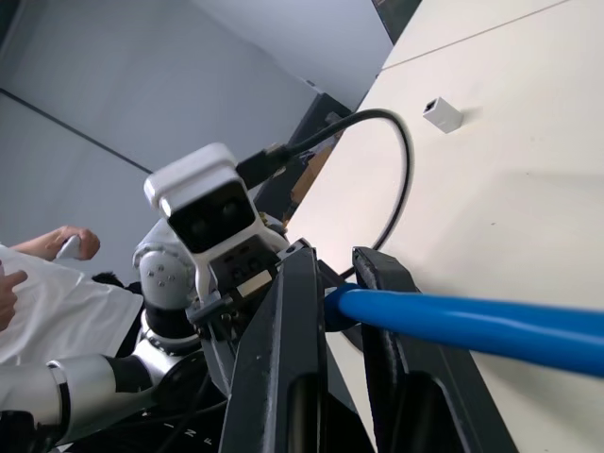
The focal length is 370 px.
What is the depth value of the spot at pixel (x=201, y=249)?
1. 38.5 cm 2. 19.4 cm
2
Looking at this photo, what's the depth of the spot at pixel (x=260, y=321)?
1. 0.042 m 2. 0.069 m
2
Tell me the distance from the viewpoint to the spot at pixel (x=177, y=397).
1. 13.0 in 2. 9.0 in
1
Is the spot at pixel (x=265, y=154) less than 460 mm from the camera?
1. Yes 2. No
1
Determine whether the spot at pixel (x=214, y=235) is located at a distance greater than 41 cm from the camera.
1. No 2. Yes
1
